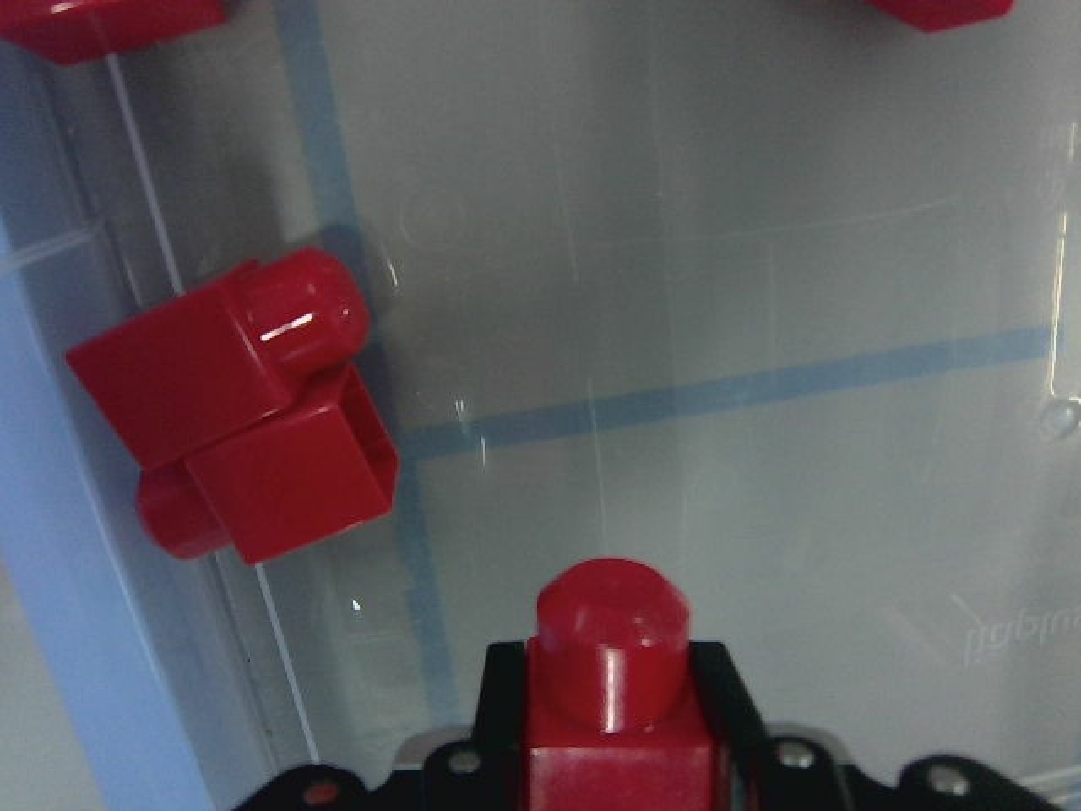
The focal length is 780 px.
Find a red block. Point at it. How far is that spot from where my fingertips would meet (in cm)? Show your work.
Where the fingertips would meet: at (605, 689), depth ~ 16.0 cm
Red block: at (617, 734), depth ~ 12.3 cm
Ahead = object depth - fingertip depth = 12.3 - 16.0 = -3.7 cm
Right of the fingertips ~ -0.1 cm
Down from the fingertips ~ -0.6 cm
Straight-line distance = sqrt(ahead**2 + right**2 + down**2) = sqrt((-3.7)**2 + (-0.1)**2 + (-0.6)**2) = 3.7 cm
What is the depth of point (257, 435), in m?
0.17
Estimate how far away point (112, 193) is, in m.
0.19
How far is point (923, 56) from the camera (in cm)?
20.4
